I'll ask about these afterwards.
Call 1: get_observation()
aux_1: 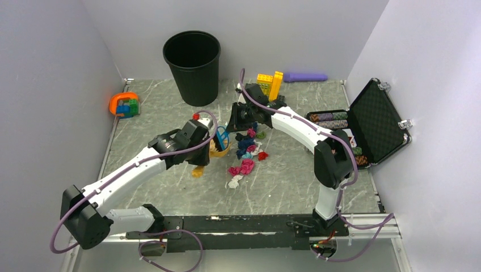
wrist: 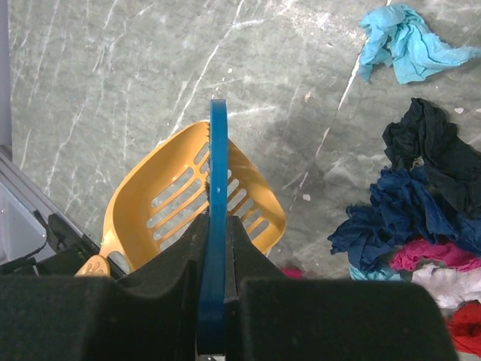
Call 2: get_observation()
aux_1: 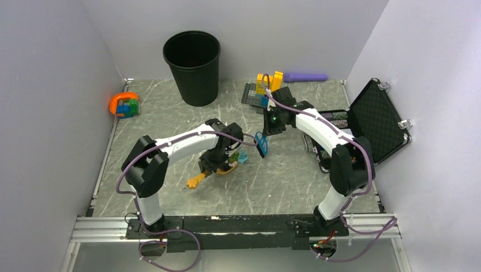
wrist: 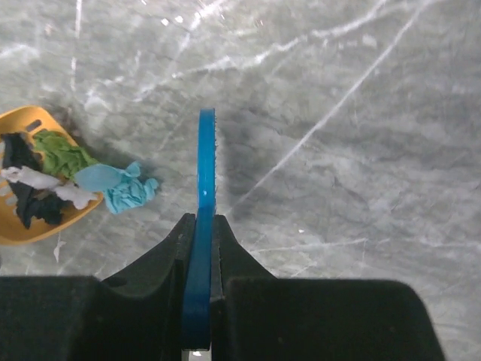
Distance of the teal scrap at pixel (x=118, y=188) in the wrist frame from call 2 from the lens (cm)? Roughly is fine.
25
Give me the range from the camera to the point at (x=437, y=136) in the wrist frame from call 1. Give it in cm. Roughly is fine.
20
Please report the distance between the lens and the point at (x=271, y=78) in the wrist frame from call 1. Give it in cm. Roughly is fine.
27
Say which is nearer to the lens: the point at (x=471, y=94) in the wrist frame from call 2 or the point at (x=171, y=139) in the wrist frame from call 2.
point at (x=471, y=94) in the wrist frame from call 2
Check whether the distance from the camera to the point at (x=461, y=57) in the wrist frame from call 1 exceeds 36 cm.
No
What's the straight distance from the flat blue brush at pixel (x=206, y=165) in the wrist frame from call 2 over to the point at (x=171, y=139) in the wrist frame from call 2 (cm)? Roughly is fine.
11
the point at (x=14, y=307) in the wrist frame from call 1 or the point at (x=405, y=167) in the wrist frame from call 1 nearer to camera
point at (x=14, y=307) in the wrist frame from call 1
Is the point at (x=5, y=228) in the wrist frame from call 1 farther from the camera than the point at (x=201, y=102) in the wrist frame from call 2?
Yes
